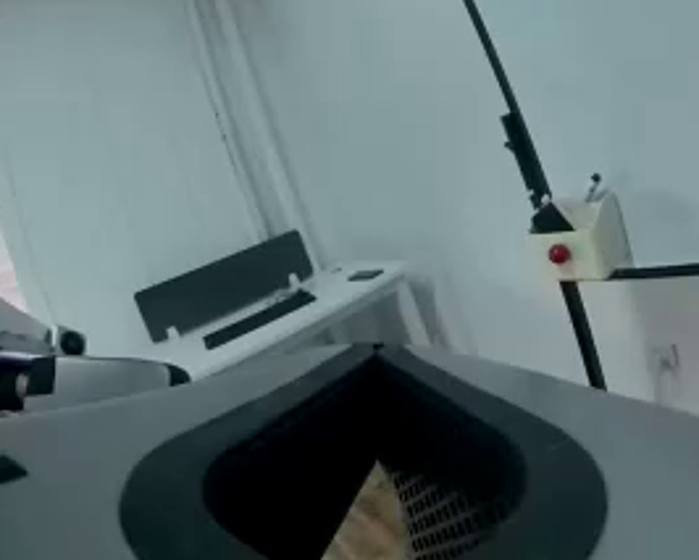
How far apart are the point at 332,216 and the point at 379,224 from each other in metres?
0.391

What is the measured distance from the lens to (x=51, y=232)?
61.95 inches

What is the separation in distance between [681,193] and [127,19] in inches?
90.30

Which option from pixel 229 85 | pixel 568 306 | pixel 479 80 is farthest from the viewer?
pixel 229 85

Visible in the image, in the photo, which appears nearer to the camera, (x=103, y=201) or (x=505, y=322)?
(x=505, y=322)

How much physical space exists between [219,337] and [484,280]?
0.987 meters

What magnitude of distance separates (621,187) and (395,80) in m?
1.005

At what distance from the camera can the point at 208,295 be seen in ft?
5.840

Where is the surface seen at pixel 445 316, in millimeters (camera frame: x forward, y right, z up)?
(1707, 402, -165)

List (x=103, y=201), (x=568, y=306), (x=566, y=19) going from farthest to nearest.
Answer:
(x=103, y=201) → (x=568, y=306) → (x=566, y=19)

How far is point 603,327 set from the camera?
1070mm

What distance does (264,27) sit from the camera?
1873 millimetres

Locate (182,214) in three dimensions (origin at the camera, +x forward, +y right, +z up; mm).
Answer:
(1811, -787, 277)

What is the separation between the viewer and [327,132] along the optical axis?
183.7 cm

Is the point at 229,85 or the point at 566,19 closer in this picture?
the point at 566,19

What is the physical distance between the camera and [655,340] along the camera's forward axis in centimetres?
93.8

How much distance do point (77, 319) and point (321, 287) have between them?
1082mm

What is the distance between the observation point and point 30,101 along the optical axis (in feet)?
4.778

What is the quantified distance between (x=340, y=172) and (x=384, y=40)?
2.456 ft

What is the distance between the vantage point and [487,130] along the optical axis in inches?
41.86

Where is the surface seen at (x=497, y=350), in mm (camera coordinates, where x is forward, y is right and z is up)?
(1523, 562, -292)

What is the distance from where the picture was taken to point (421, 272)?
169.7 cm
